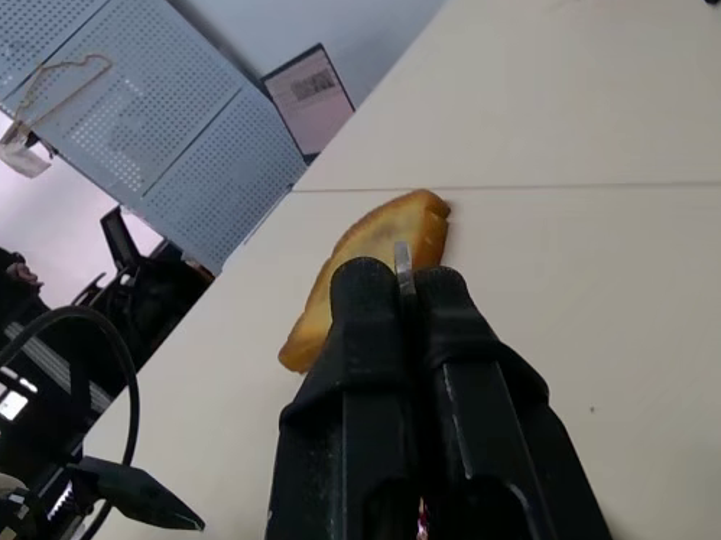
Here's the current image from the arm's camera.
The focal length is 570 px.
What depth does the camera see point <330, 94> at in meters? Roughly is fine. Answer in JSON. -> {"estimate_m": 1.04}
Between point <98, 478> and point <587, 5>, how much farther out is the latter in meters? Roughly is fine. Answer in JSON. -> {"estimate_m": 0.22}
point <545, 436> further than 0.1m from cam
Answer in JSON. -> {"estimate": false}
